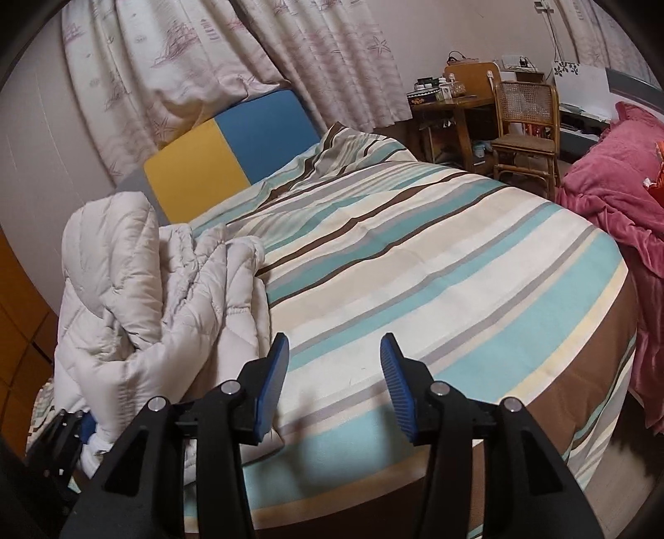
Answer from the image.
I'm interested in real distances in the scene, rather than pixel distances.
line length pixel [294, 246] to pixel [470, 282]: 0.25 m
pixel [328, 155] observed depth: 0.88 m
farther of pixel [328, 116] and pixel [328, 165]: pixel [328, 116]
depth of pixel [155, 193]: 0.84 m
